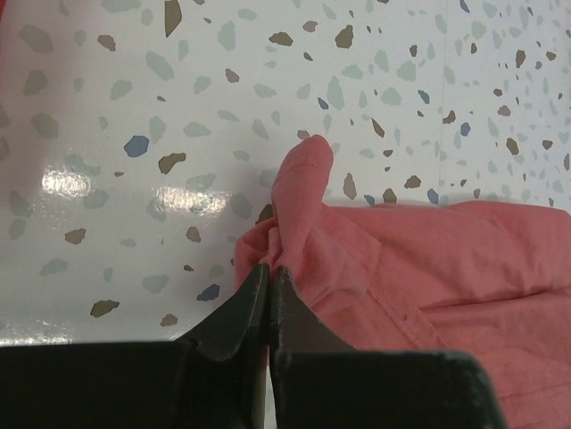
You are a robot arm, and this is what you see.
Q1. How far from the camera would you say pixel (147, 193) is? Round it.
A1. Around 22 cm.

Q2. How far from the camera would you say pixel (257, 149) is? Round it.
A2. Around 25 cm.

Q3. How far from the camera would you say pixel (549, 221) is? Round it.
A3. Around 33 cm.

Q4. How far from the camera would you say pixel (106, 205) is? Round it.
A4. Around 21 cm.

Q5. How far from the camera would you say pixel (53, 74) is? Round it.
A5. Around 20 cm.

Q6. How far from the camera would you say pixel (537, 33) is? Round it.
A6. Around 39 cm.

